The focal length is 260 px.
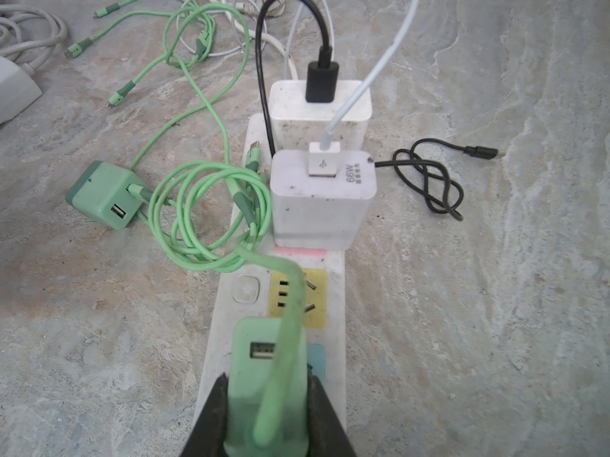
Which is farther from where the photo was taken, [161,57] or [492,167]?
[161,57]

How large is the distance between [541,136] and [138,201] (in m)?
0.351

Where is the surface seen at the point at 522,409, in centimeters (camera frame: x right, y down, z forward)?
(12.6, 9.9, 16.4)

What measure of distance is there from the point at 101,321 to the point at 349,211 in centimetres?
17.7

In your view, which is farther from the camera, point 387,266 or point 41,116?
point 41,116

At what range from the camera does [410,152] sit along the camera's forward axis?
9.51 inches

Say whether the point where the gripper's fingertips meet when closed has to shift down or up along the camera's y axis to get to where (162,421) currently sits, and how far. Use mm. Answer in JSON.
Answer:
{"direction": "down", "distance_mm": 52}

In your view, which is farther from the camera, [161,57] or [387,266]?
[161,57]

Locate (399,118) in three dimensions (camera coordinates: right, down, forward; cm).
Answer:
(8.7, -9.6, 26.3)

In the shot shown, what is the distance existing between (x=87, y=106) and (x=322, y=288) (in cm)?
29.1

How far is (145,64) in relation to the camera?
0.907ft

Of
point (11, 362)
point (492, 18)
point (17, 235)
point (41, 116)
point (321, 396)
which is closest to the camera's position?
point (321, 396)

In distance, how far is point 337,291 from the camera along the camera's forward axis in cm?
18.2

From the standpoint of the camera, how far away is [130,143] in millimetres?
226

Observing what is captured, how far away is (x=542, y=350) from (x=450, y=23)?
13.07 inches

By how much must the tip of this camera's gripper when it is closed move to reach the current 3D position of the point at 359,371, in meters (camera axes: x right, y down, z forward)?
(0.045, 0.028, 0.071)

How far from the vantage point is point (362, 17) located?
0.335 metres

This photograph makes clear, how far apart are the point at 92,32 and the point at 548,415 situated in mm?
538

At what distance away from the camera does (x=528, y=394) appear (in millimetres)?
168

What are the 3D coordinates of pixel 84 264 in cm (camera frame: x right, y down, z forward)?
(-16.7, 2.6, 17.3)

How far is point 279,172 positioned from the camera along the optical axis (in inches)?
5.35

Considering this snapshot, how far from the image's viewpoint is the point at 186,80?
0.268 m

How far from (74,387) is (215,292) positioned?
10.2cm

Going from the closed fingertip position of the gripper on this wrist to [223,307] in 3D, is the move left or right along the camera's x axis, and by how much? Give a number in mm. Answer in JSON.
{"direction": "left", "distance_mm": 45}

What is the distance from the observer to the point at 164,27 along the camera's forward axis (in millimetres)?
307

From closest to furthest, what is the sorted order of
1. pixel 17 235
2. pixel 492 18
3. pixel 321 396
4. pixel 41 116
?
pixel 321 396
pixel 17 235
pixel 41 116
pixel 492 18

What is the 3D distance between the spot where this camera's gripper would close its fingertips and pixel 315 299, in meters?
0.088
